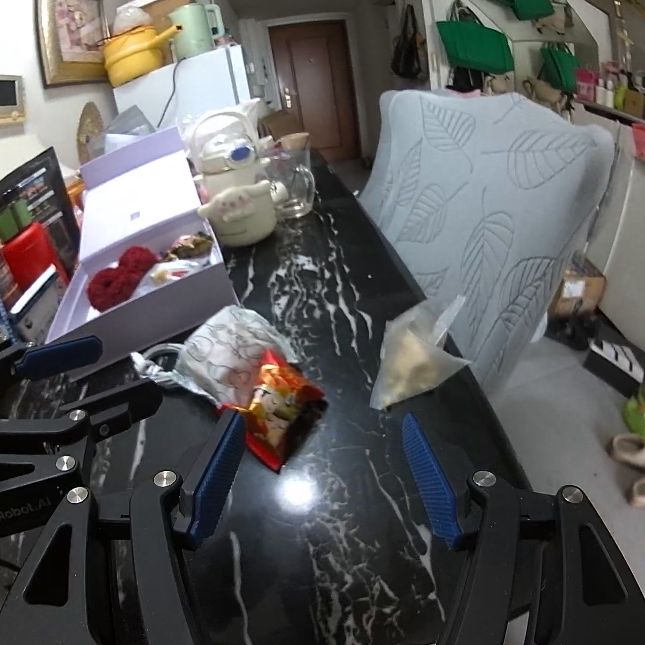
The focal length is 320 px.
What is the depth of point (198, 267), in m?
0.324
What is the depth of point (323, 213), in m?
0.500
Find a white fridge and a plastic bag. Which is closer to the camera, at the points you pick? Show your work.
White fridge: pixel (211, 81), depth ≈ 83.1 cm
Plastic bag: pixel (416, 365), depth ≈ 21.3 cm
Comparison: 21.3 < 83.1
Closer: plastic bag
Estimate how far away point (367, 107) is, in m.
3.022
